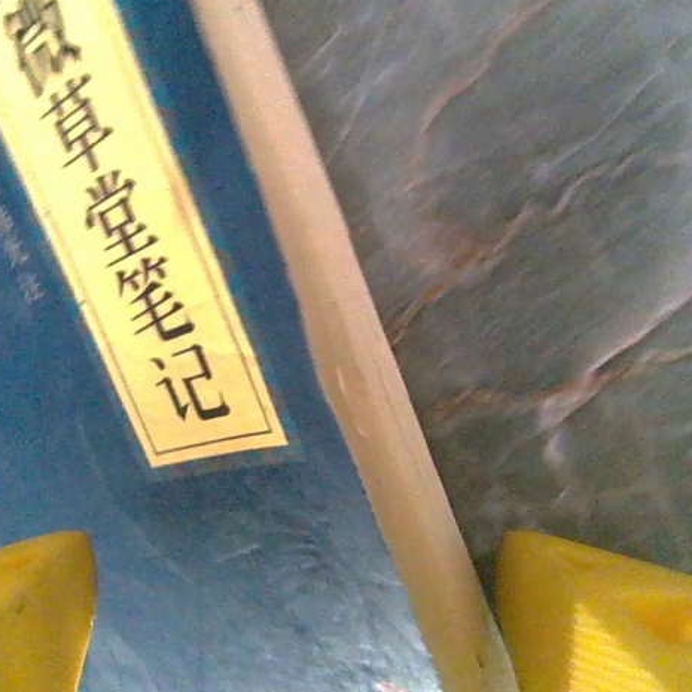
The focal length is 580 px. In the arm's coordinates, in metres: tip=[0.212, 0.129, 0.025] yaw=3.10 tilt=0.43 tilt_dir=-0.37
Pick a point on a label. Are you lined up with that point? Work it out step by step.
Label: pixel (48, 54)
Where the gripper would land: (308, 541)
Gap right in the image ≈ -0.042 m
Gap up in the image ≈ 0.076 m
Image right, in the arm's axes = (cos(yaw), sin(yaw)) = (cos(3.10), sin(3.10)) = (-0.999, 0.042)
Image up, in the arm's axes = (-sin(yaw), cos(yaw)) = (-0.042, -0.999)
Move = gap right · image right + gap up · image up = -0.042 · (-0.999, 0.042) + 0.076 · (-0.042, -0.999) = (0.039, -0.078) m
Target = tip + move = (0.212, 0.129) + (0.039, -0.078) = (0.251, 0.051) m
Distance to move = √(0.039² + (-0.078)²) = 0.087 m
Lined up (within 0.02 m)? 0.087 ≥ 0.02, so no
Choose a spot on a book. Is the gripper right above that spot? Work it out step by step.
Book: pixel (78, 331)
Where the gripper would land: (308, 541)
Gap right in the image ≈ -0.044 m
Gap up in the image ≈ 0.031 m
Image right, in the arm's axes = (cos(yaw), sin(yaw)) = (cos(3.10), sin(3.10)) = (-0.999, 0.042)
Image up, in the arm's axes = (-sin(yaw), cos(yaw)) = (-0.042, -0.999)
Move = gap right · image right + gap up · image up = -0.044 · (-0.999, 0.042) + 0.031 · (-0.042, -0.999) = (0.043, -0.033) m
Target = tip + move = (0.212, 0.129) + (0.043, -0.033) = (0.255, 0.096) m
Distance to move = √(0.043² + (-0.033)²) = 0.054 m
Lined up (within 0.02 m)? 0.054 ≥ 0.02, so no
